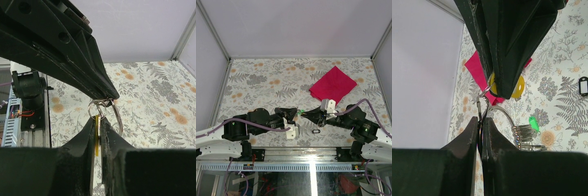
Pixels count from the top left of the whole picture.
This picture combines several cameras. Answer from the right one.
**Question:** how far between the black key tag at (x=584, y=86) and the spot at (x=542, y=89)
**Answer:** 10.8 cm.

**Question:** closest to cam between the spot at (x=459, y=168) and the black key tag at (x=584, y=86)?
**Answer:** The spot at (x=459, y=168).

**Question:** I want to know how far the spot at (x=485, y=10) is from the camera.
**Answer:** 9.9 cm.

